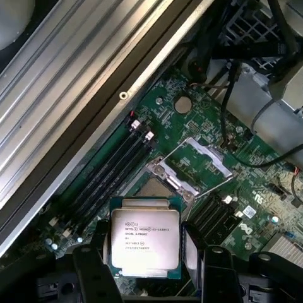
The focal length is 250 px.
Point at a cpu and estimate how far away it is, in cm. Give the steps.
Position in the image: (145, 237)
Edges: (145, 197), (145, 277)
Apparent size = 277 - 197 = 80 px
Real size ~ 4.4 cm
Depth = focal length * real size / apparent size = 250 * 4.4 / 80 = 13.8 cm
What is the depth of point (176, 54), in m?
0.283
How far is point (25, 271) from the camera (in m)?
0.087
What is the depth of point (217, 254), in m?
0.097
